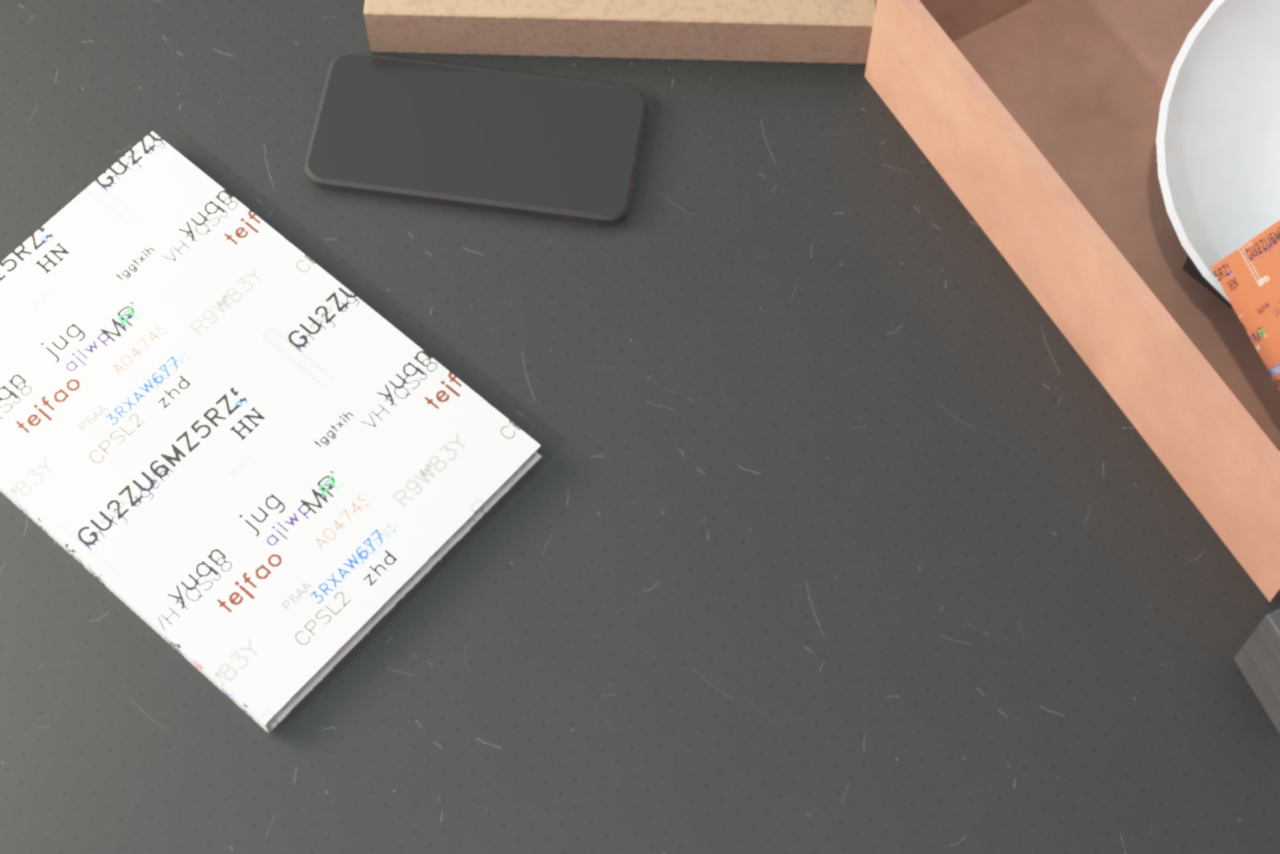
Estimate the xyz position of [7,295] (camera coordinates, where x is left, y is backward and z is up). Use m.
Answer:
(0.272, -0.936, 0.057)

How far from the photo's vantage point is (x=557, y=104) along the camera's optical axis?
982 millimetres

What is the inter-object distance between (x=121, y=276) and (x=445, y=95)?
16.6 centimetres

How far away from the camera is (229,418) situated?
91.0 centimetres

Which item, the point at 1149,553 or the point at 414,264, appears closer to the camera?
the point at 1149,553

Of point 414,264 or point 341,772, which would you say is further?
point 414,264

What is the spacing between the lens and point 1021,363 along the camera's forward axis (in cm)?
93.5

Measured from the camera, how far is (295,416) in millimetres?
911

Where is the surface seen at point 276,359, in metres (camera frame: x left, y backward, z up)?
(0.154, -0.922, 0.029)

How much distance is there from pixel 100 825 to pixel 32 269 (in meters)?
0.25

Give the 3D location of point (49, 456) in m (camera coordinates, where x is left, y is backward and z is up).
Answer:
(0.245, -0.903, -0.012)

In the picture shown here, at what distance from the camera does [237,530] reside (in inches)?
34.98

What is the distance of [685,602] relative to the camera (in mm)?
887

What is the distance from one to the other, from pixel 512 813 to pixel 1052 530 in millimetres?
251

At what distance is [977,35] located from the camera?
3.295ft

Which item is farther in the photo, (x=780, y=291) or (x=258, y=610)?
(x=780, y=291)

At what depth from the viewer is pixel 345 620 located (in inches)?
34.32

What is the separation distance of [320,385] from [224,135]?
14.3 cm

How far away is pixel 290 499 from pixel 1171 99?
399mm

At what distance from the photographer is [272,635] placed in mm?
869

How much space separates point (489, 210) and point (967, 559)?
0.857 feet
